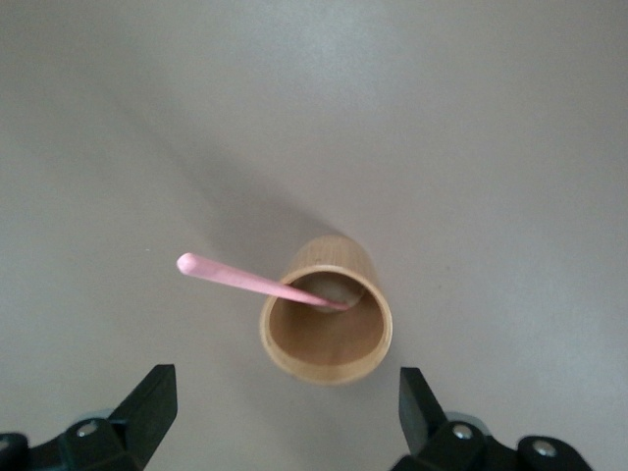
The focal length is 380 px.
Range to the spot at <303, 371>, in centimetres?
24.4 cm.
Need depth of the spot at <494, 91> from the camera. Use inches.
12.5 in.
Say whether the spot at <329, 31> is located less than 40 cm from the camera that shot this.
Yes.
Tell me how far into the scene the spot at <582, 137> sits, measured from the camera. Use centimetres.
31.9 cm.
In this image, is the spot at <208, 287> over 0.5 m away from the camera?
No.
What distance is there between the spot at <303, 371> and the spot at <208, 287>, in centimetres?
15.9 cm.
